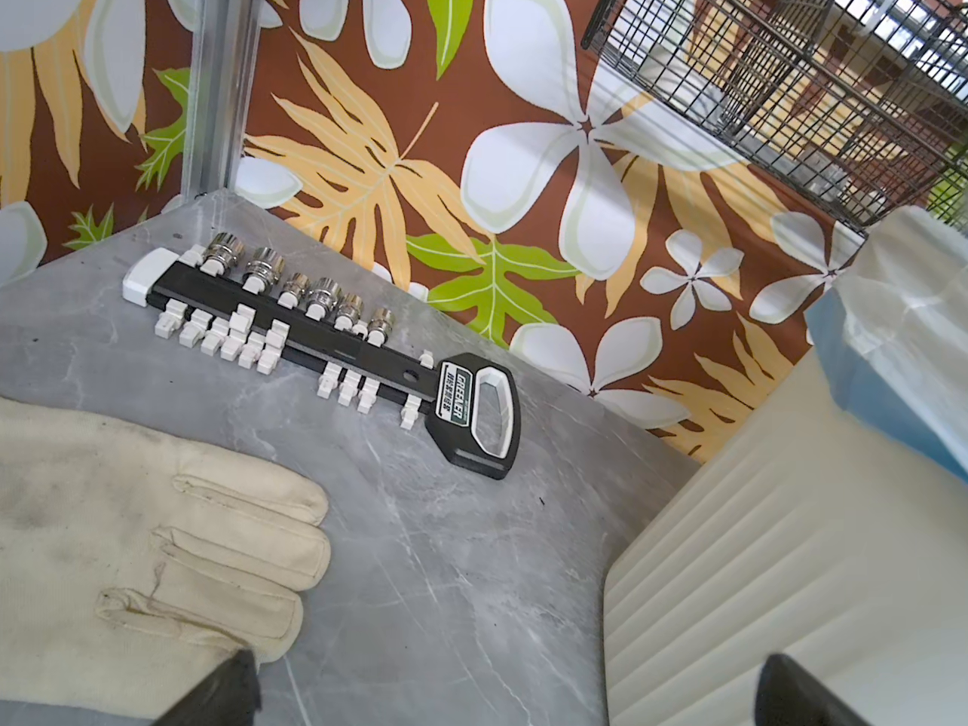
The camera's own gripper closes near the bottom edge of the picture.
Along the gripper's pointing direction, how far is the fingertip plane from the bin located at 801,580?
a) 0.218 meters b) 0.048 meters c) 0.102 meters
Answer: c
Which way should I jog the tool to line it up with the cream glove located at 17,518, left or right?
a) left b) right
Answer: a
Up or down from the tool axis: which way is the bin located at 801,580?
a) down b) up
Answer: a
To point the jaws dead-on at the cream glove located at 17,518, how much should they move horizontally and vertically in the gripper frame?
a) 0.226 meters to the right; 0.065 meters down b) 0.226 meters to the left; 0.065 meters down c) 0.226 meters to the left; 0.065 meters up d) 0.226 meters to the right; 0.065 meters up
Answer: b
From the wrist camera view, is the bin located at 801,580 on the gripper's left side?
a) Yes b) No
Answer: b
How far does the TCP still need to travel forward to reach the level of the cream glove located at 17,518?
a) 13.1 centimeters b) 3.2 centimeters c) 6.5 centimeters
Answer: a
